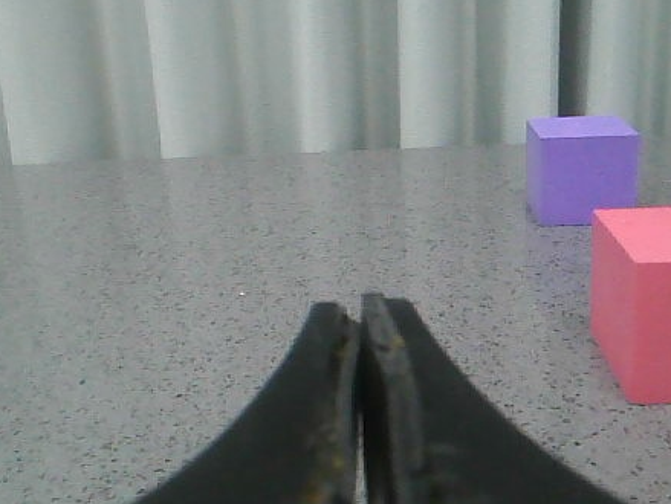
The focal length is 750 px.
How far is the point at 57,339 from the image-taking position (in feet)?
1.261

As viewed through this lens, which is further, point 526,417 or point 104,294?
point 104,294

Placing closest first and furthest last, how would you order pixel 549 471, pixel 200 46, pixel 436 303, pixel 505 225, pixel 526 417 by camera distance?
pixel 549 471 → pixel 526 417 → pixel 436 303 → pixel 505 225 → pixel 200 46

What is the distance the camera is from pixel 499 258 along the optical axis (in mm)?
442

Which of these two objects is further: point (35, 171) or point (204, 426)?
point (35, 171)

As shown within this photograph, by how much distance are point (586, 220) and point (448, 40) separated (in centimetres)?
26.8

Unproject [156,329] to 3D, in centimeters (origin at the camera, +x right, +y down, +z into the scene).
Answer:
(-9.0, 3.8, 38.8)

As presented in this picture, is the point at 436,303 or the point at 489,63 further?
the point at 489,63

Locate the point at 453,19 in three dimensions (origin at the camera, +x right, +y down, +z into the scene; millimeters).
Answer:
(109, -215, 673)

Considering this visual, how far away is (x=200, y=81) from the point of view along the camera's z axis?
2.319 ft

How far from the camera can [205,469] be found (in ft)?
0.237

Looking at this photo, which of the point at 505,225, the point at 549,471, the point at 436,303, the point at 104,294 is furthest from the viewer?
the point at 505,225

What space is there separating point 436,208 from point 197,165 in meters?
0.257

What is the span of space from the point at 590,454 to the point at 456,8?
495 mm

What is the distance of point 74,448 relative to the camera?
30.0cm

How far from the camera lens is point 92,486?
0.911 ft

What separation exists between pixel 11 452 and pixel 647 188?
1.465 feet

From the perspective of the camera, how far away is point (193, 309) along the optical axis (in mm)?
406

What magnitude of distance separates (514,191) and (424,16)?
0.202m

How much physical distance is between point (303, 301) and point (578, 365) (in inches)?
5.74

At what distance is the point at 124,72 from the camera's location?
2.377 feet

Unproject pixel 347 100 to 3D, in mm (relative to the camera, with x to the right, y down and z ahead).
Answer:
(12, -147, 714)

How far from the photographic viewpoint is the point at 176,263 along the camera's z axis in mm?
467
